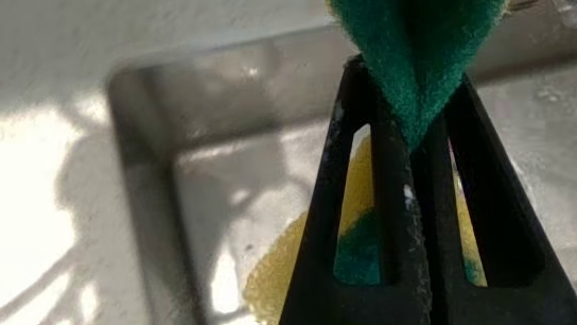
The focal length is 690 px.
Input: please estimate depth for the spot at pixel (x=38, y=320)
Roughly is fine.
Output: approx. 34 cm
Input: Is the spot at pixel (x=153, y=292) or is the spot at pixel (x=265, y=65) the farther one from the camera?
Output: the spot at pixel (x=265, y=65)
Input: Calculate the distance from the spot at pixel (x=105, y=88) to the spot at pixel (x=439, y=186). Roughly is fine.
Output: approx. 30 cm
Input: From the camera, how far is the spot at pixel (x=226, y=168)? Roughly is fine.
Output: approx. 59 cm
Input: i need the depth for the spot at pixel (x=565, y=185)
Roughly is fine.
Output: approx. 60 cm
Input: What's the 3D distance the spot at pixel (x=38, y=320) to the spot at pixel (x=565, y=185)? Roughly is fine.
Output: approx. 45 cm
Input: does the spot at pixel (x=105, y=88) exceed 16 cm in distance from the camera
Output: yes
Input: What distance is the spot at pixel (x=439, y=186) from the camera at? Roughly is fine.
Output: approx. 9 cm
